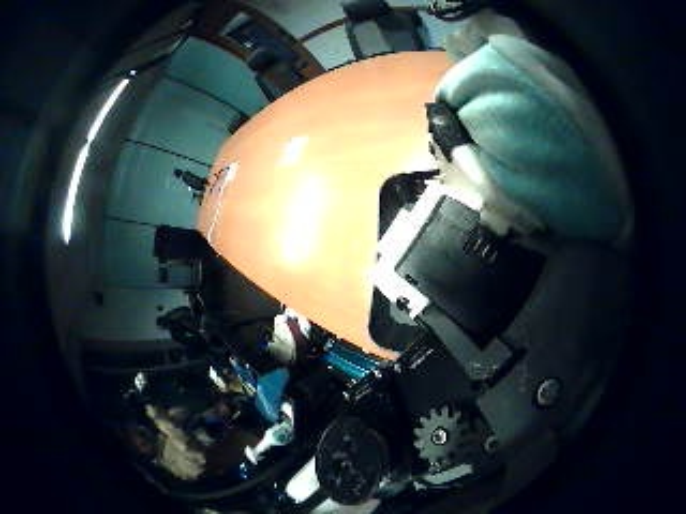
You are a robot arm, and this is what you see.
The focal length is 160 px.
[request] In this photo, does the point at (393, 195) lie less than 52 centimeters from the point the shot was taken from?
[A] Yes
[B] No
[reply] A
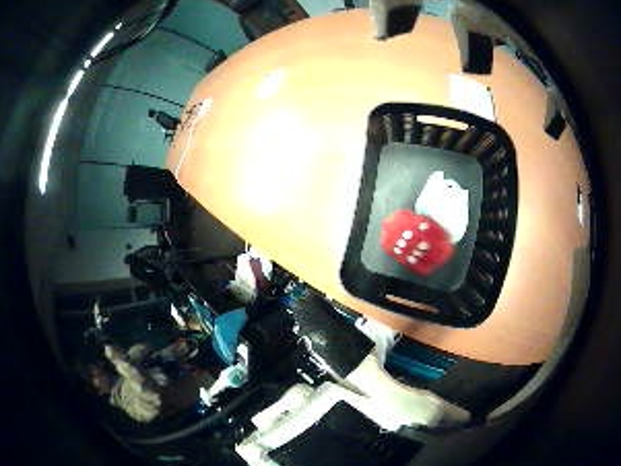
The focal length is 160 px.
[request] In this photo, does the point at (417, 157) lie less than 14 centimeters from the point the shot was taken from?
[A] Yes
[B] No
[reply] B
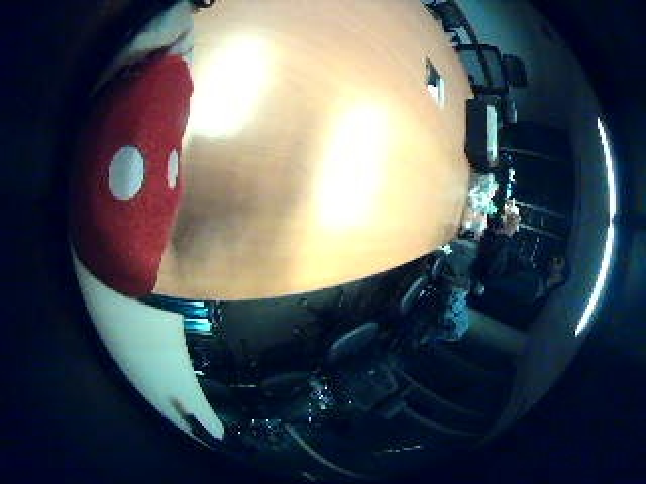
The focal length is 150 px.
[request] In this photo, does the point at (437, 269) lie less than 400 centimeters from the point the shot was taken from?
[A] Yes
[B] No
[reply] A
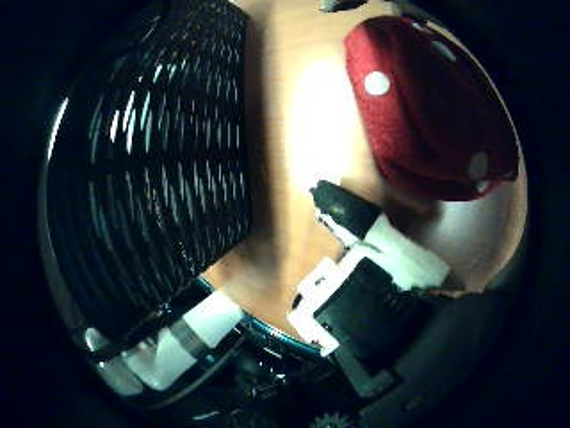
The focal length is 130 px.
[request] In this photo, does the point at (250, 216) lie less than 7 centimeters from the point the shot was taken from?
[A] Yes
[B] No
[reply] B
